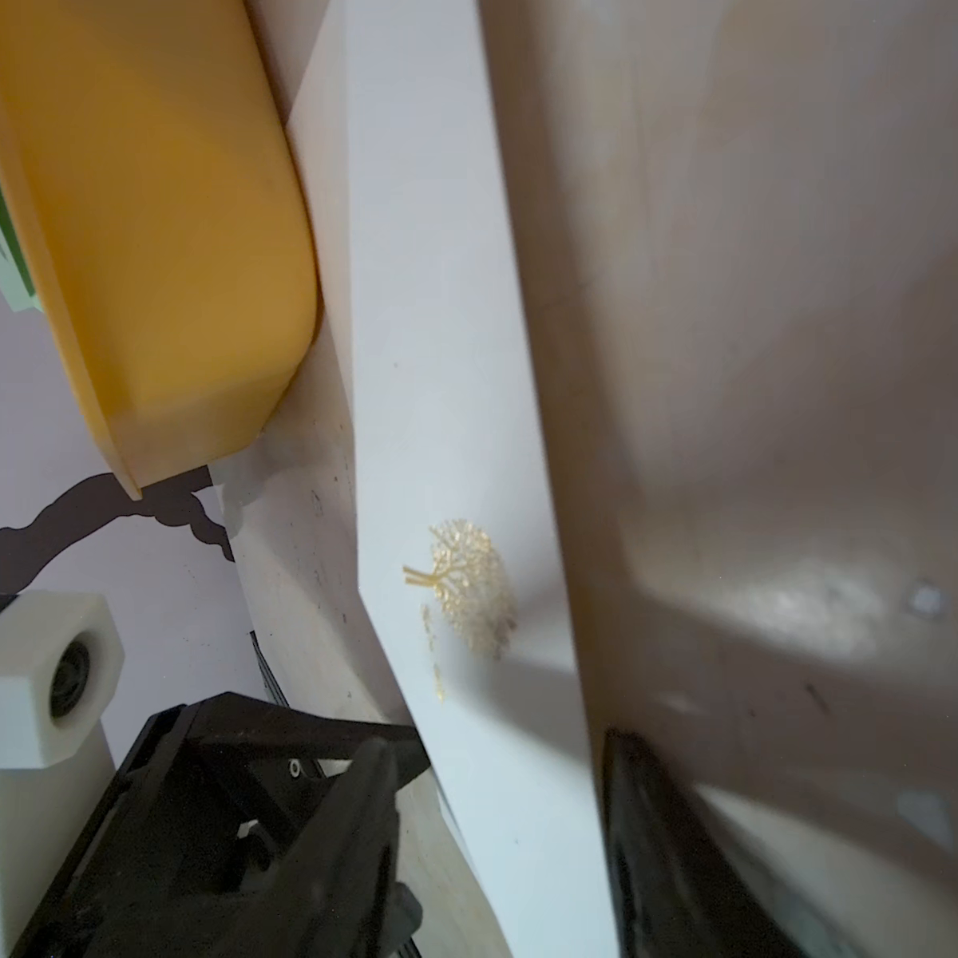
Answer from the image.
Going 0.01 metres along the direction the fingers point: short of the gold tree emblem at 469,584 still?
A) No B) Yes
B
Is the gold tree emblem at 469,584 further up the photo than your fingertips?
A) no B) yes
B
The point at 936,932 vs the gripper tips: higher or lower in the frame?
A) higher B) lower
B
